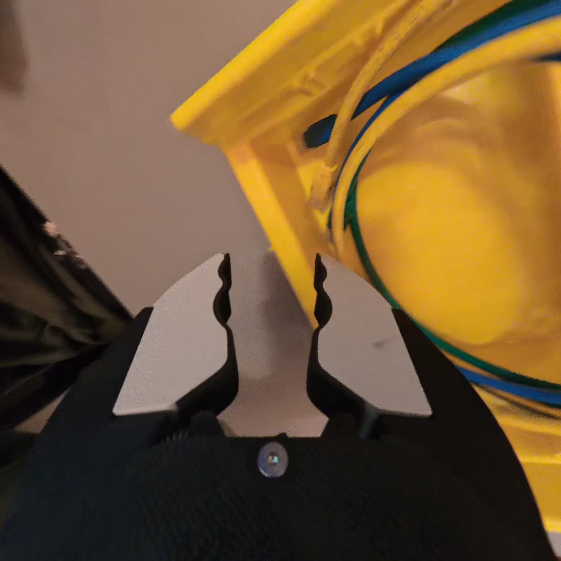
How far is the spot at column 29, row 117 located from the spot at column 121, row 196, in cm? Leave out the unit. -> 10.9
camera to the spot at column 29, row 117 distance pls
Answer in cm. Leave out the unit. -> 23.4
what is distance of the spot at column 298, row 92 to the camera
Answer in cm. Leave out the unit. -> 10.7
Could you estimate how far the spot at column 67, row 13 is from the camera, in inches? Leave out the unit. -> 7.2
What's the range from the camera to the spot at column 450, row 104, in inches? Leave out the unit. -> 5.6
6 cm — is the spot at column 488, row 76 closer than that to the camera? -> no
